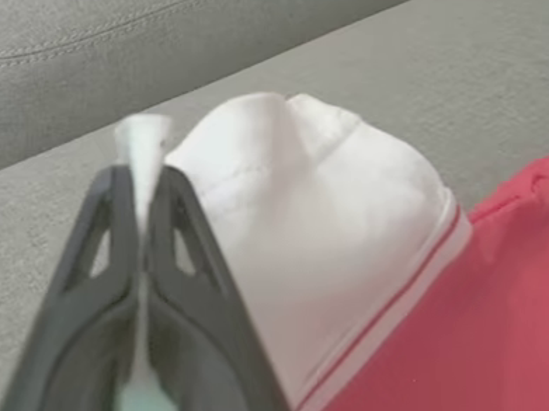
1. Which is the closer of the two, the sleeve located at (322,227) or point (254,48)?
The nearer one is the sleeve located at (322,227).
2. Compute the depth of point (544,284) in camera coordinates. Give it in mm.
About 241 mm.
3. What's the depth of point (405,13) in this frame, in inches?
It's 16.7 in away.
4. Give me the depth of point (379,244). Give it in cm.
Approximately 16.2 cm.
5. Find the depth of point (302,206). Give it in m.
Roughly 0.150 m from the viewpoint.
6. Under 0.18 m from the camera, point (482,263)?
no
